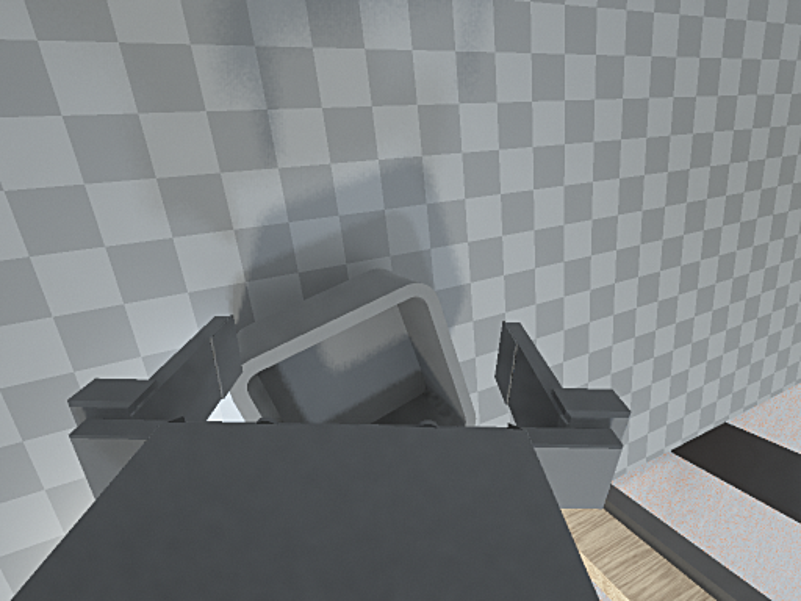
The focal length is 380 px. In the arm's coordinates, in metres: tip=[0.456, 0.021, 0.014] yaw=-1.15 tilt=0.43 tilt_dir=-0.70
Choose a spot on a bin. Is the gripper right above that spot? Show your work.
Bin: pixel (357, 362)
Going straight down, the gripper lands at: (342, 320)
Offset right in the image ~ 0.022 m
Offset up in the image ~ -0.042 m
Image right, in the arm's axes = (cos(yaw), sin(yaw)) = (cos(-1.15), sin(-1.15)) = (0.408, -0.913)
Image up, in the arm's axes = (-sin(yaw), cos(yaw)) = (0.913, 0.408)
Move = offset right * image right + offset up * image up = 0.022 * (0.408, -0.913) + (-0.042) * (0.913, 0.408) = (-0.029, -0.037) m
Goal = tip + move = (0.456, 0.021) + (-0.029, -0.037) = (0.427, -0.016) m
Distance to move = sqrt((-0.029)**2 + (-0.037)**2) = 0.047 m
Lined up (within 0.02 m)? 0.047 >= 0.02, so no
